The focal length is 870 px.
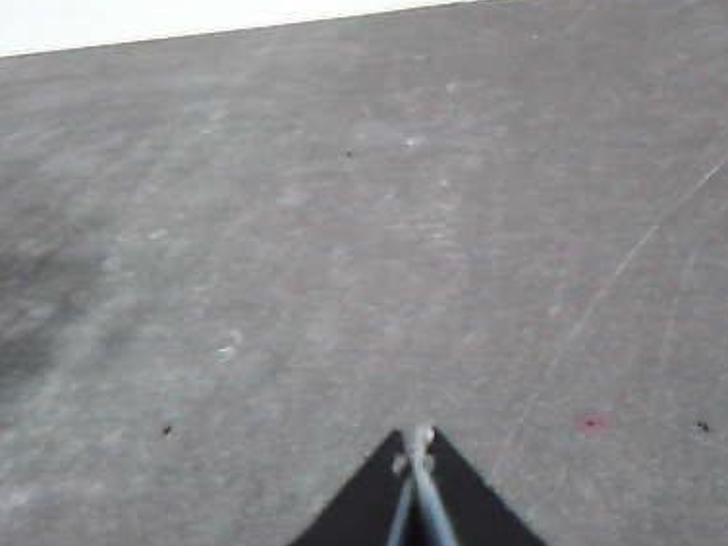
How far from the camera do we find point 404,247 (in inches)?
16.43

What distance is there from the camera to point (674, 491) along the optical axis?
0.866 feet

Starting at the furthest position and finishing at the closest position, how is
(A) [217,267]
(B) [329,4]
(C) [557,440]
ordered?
(B) [329,4], (A) [217,267], (C) [557,440]

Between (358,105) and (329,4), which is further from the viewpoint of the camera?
(329,4)

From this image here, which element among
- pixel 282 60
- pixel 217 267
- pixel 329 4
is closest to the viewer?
pixel 217 267

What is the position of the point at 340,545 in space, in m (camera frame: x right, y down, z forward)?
(-0.002, 0.029, 0.092)

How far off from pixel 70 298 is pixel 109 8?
1.510ft

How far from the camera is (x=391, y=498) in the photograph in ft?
0.339

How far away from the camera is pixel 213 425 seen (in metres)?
0.334

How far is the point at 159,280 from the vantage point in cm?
43.4

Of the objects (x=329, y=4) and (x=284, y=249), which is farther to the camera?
(x=329, y=4)

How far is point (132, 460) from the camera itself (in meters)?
0.327

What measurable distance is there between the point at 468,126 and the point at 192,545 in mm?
319

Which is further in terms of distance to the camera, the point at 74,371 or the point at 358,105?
the point at 358,105

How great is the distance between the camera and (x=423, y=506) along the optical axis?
0.349 feet

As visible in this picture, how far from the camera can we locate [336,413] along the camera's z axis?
1.068 feet

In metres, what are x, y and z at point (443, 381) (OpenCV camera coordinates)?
(0.030, 0.041, 0.330)

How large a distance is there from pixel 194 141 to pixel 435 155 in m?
0.175

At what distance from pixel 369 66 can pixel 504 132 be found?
17.4 cm

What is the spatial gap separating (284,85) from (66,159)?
0.524 feet

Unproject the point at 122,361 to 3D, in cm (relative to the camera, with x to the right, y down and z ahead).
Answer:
(-10.3, 3.8, 38.1)

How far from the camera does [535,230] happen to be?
1.340 feet

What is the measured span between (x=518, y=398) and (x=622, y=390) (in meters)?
0.037
